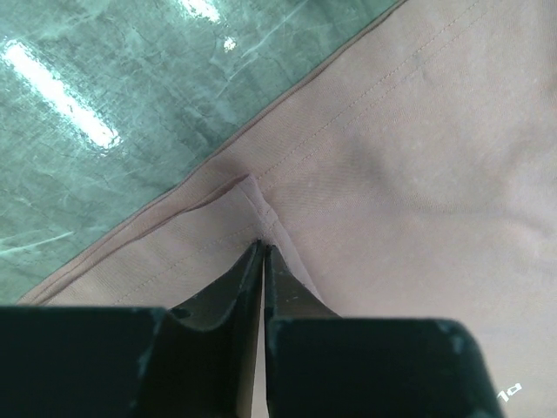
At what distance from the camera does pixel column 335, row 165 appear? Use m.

0.160

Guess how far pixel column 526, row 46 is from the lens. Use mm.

159

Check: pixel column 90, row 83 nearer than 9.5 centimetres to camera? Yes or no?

No

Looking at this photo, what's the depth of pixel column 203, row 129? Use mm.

139

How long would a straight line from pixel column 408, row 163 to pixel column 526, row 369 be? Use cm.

23.8

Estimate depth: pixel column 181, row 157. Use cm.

14.2

